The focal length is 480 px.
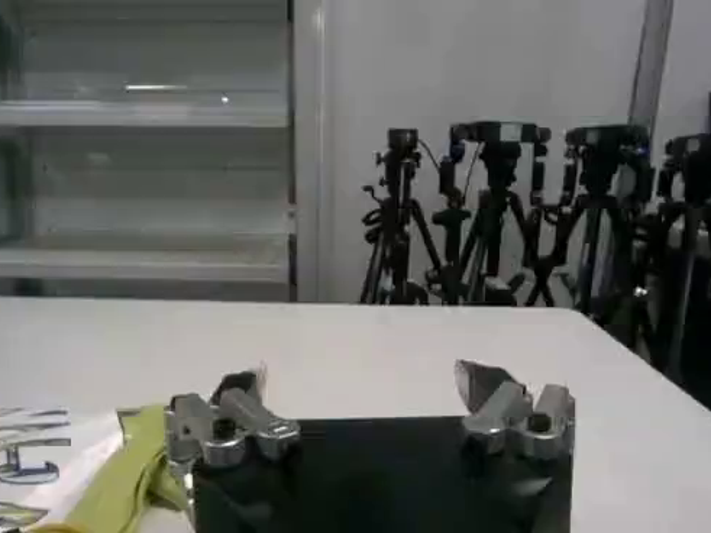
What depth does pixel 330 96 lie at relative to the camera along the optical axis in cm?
162.4

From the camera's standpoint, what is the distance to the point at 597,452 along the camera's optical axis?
1.189 feet

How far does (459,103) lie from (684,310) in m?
0.928

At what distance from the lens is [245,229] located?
1532 mm

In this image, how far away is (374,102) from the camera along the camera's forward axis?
5.368 ft

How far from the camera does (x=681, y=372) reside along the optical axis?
1280 mm

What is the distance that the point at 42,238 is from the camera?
147.2 cm

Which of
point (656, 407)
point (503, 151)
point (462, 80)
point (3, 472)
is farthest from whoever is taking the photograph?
point (462, 80)

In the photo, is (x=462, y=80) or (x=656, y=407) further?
(x=462, y=80)

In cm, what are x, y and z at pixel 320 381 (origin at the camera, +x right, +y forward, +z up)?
(-3.5, 47.4, -11.4)

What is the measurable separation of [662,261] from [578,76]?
72.2cm

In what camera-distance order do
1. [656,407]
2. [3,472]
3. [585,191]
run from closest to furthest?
[3,472] → [656,407] → [585,191]

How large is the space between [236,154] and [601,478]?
136.1cm

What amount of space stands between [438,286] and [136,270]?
77.0 cm

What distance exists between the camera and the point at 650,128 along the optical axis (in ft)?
5.347

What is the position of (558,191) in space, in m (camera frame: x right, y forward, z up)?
(0.674, 1.597, 0.247)

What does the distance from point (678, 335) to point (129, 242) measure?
152.7 centimetres

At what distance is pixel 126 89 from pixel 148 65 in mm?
99

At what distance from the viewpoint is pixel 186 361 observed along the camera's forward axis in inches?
20.33

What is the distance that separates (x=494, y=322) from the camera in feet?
2.122

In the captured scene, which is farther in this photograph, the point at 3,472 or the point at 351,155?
the point at 351,155

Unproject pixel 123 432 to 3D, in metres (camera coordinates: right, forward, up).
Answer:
(-0.185, 0.377, -0.132)

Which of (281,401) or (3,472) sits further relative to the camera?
(281,401)
